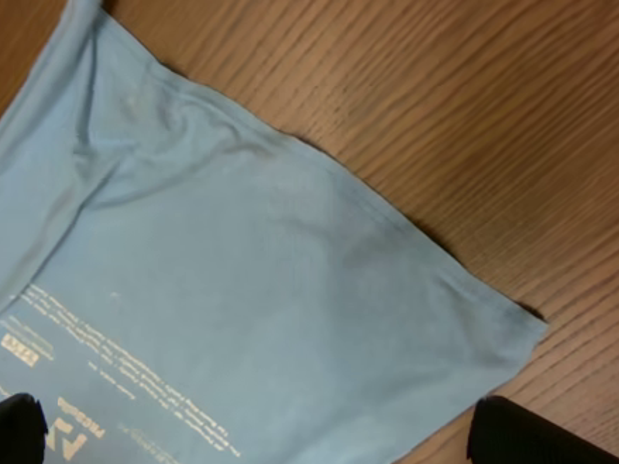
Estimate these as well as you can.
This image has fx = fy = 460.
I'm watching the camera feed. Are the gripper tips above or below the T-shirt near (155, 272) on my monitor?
below
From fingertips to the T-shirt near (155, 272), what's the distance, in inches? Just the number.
12.0
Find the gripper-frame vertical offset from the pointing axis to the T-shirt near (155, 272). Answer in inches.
down: 4.2
